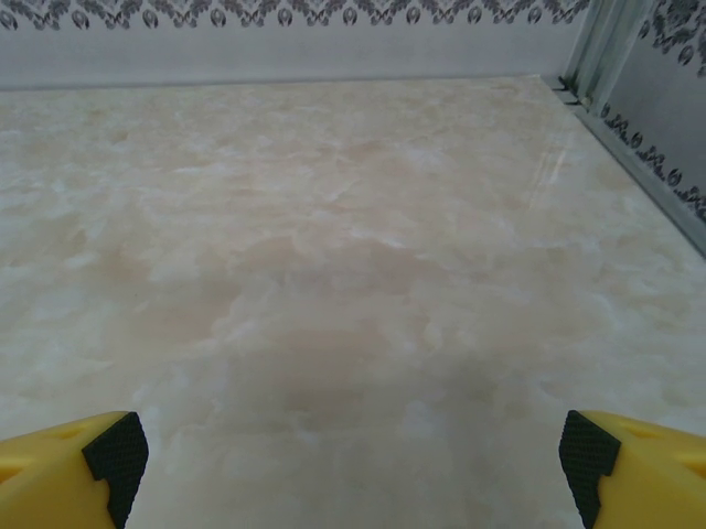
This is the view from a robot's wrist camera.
Tell me: point column 109, row 219 or point column 289, row 385, which is nearer the camera? Answer: Point column 289, row 385 is nearer the lens.
nearer the camera? point column 403, row 140 or point column 231, row 17 Answer: Point column 403, row 140 is the nearer one.
Depth of point column 166, row 119 from the viewer? A rough figure will do. Answer: Somewhere near 349 millimeters.
how far away is point column 441, row 489 from the camera in this shot
A rough figure will do. Answer: It's about 167 millimeters away.
What is the depth value of point column 395, row 442? A rough figure will do. Answer: Roughly 179 millimeters from the viewpoint.
